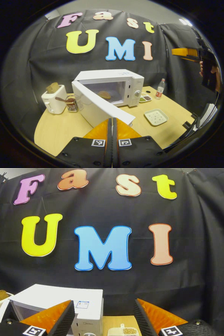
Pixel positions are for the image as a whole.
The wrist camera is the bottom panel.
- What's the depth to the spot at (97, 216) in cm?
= 71.4
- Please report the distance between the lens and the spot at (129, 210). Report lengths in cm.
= 73.3
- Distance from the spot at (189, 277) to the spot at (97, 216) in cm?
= 79.0
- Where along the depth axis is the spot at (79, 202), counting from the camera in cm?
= 70.8
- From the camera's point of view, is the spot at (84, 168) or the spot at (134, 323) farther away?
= spot at (84, 168)
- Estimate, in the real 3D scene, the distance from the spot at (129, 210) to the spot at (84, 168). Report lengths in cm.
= 56.8
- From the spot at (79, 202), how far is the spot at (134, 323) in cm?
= 92.9
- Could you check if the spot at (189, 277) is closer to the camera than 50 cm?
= no
